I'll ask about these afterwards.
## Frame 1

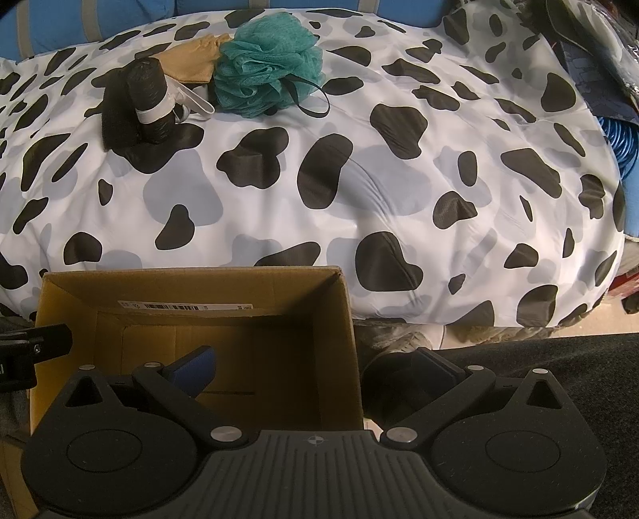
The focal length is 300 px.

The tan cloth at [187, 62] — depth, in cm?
26 centimetres.

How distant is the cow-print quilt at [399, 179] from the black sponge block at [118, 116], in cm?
30 centimetres.

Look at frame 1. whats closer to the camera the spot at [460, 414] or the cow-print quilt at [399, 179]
The spot at [460, 414].

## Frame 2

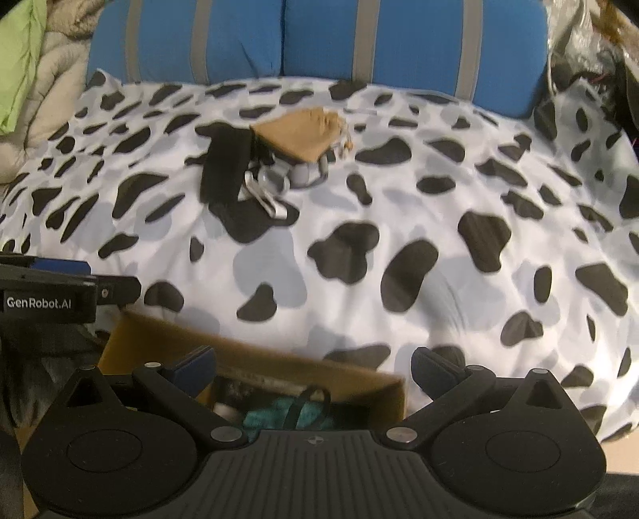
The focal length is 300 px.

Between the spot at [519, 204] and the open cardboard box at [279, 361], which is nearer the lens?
The open cardboard box at [279, 361].

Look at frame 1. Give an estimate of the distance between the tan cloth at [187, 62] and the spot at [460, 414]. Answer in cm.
40 centimetres.

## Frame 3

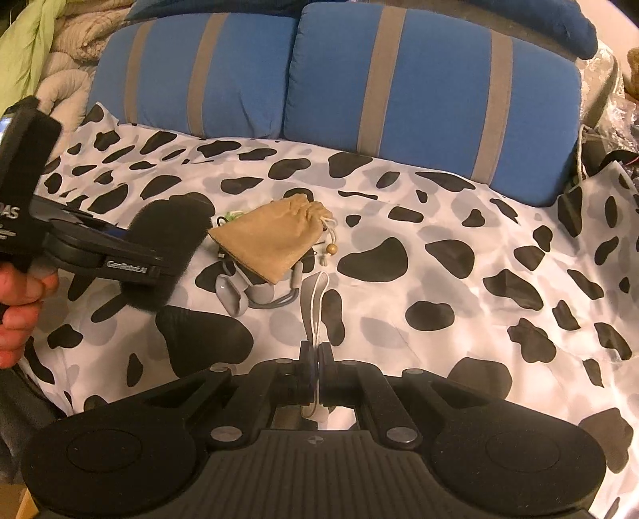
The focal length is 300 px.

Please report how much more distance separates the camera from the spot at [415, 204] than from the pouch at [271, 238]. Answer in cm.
13 centimetres.

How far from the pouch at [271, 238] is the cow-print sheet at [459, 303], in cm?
21 centimetres.

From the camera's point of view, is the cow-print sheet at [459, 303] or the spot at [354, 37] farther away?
The spot at [354, 37].

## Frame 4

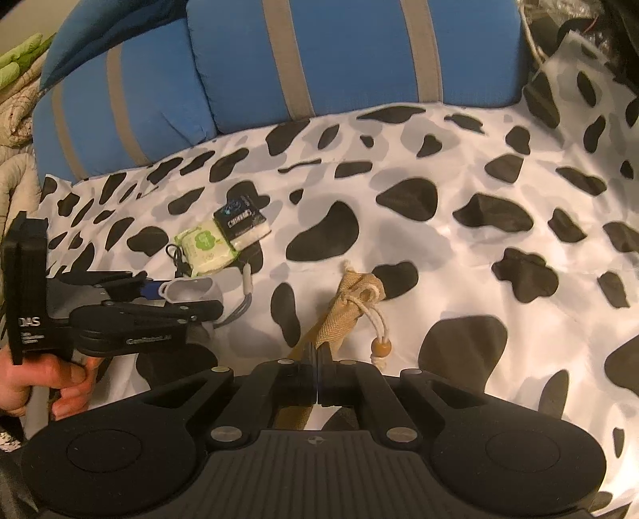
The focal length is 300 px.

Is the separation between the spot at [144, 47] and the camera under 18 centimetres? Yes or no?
No.

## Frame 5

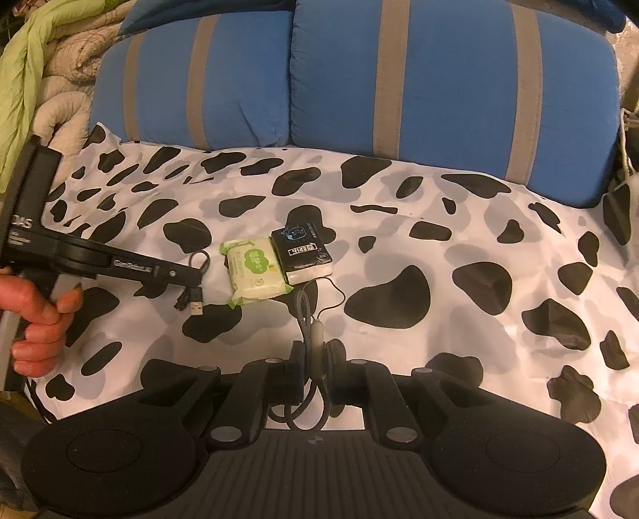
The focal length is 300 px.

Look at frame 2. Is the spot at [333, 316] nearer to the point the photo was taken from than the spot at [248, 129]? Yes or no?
Yes.

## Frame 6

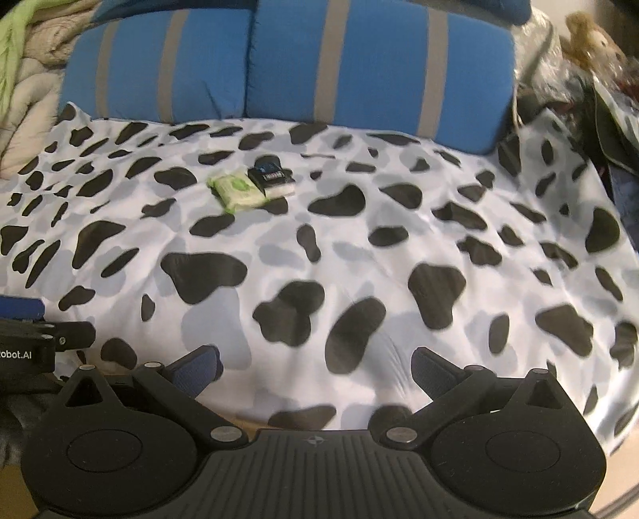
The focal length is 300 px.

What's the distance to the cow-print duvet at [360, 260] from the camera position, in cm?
34 centimetres.

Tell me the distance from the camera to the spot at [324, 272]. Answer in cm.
32 centimetres.

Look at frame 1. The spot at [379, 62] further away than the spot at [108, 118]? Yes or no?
Yes.

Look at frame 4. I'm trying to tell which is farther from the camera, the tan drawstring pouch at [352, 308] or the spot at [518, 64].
The spot at [518, 64].

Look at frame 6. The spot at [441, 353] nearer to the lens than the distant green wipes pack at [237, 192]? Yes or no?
Yes.

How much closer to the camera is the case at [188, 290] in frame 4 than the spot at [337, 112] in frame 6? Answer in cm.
30 centimetres.

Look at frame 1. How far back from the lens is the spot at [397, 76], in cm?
34 centimetres.

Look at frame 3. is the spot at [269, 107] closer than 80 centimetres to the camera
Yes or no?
Yes.

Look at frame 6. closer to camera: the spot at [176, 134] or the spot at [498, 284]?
The spot at [498, 284].

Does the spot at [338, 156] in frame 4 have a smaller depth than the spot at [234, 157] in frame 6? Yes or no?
Yes.

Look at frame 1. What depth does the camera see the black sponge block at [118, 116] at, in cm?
24 centimetres.

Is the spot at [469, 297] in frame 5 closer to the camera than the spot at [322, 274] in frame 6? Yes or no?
Yes.

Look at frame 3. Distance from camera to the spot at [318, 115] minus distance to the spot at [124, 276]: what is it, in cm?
36 centimetres.

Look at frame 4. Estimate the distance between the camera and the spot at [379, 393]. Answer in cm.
8 centimetres.

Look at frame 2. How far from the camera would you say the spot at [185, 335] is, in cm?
24 centimetres.

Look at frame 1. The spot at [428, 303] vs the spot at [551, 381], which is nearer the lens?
The spot at [551, 381].

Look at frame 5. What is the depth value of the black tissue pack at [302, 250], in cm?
31 centimetres.

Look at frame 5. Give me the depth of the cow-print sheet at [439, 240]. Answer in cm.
33 centimetres.

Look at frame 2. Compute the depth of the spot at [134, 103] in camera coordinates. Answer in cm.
58 centimetres.

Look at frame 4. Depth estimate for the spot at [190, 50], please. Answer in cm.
43 centimetres.

